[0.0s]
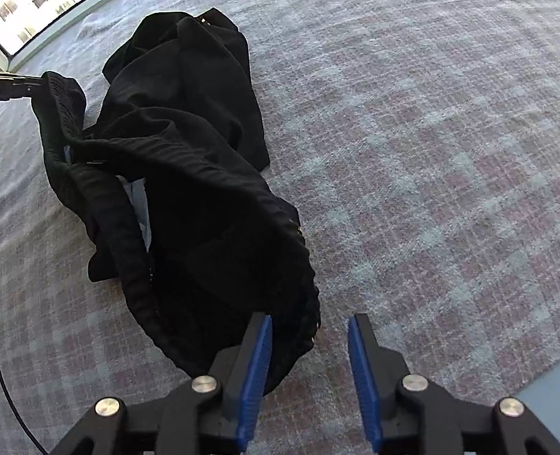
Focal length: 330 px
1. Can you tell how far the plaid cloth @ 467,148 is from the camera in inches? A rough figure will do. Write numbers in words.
Eight inches.
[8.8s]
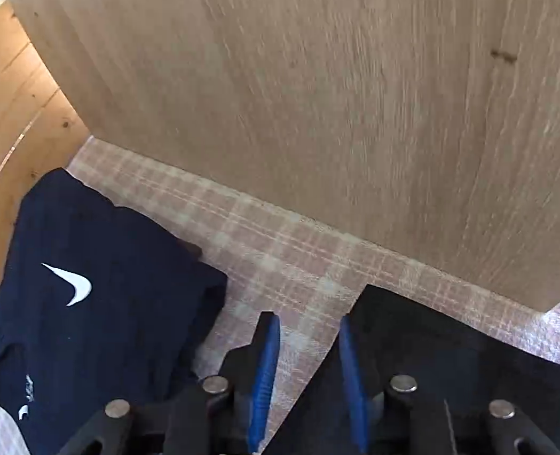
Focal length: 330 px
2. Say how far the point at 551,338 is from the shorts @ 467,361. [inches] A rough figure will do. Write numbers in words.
Three inches.
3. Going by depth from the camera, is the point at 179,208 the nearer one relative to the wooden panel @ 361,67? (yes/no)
No.
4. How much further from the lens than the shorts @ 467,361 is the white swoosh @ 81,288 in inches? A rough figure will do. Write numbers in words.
Two inches.
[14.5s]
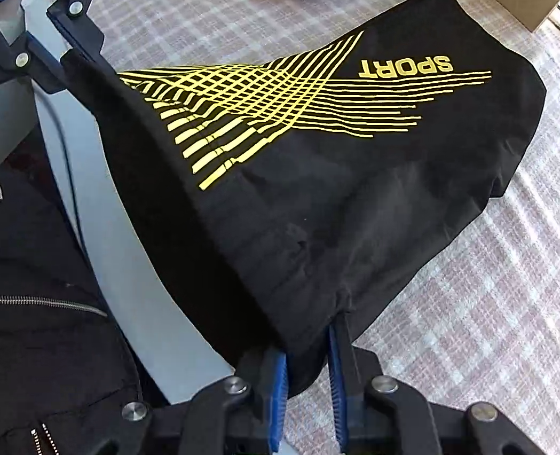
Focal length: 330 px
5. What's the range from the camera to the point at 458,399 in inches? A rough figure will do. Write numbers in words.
Ten inches.
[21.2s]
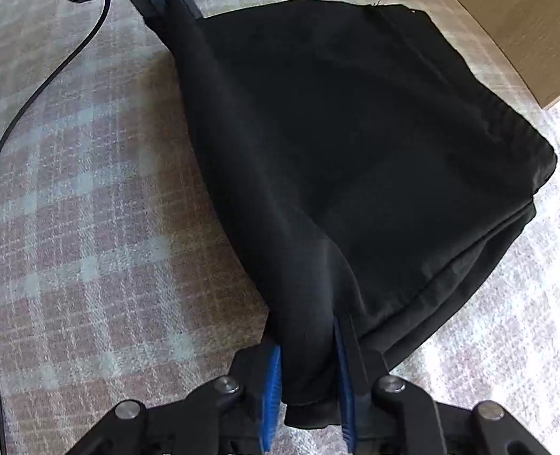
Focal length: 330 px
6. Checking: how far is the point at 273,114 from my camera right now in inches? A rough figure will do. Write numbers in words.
Seven inches.
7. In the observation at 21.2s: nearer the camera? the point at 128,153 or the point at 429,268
The point at 429,268.
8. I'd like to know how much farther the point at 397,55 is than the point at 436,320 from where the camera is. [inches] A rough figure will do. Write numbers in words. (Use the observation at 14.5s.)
Two inches.
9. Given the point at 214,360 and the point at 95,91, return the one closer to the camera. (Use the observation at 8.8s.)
The point at 214,360.
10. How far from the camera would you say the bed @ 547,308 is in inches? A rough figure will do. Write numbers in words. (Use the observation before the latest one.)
Ten inches.
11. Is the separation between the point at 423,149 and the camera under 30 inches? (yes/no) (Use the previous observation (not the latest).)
Yes.
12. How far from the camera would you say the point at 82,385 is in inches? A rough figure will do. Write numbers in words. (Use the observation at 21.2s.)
Five inches.
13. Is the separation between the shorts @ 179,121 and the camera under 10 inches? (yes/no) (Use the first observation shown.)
Yes.
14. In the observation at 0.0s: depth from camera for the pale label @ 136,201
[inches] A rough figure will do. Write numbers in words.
Seven inches.
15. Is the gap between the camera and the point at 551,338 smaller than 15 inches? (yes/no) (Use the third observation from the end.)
Yes.
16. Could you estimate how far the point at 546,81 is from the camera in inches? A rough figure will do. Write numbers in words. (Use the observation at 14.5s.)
Thirteen inches.
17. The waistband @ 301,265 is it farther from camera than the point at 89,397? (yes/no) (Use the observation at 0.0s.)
No.
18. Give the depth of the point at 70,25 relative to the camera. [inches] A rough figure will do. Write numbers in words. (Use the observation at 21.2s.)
Eight inches.
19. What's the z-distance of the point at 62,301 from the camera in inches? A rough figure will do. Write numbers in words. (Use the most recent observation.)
Six inches.
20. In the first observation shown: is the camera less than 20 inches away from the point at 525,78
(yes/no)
Yes.
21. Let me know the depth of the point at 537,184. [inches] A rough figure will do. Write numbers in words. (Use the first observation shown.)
Seven inches.
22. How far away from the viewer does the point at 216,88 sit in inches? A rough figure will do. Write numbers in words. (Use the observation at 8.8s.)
Seven inches.
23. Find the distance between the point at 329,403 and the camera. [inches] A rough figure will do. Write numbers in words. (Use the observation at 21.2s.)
Four inches.
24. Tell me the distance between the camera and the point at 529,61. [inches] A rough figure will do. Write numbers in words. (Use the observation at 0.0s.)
Eight inches.
